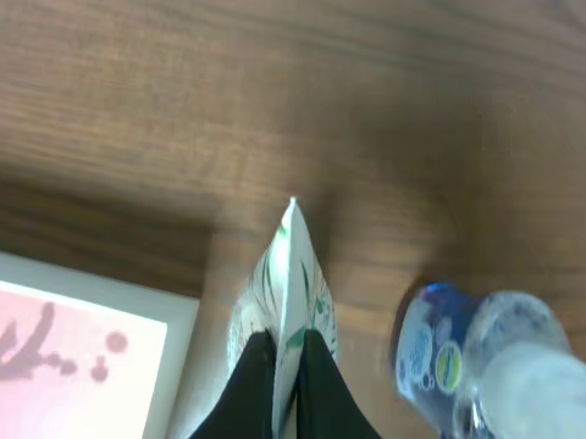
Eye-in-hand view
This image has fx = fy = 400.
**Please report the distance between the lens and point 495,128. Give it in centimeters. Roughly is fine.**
It's roughly 29cm from the lens.

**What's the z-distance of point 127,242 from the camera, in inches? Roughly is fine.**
Point 127,242 sits about 10in away.

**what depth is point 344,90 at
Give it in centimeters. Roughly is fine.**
28cm from the camera.

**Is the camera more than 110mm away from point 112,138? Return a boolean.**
true

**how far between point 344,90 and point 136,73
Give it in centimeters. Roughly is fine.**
It comes to 15cm.

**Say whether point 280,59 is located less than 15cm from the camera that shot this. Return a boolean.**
false

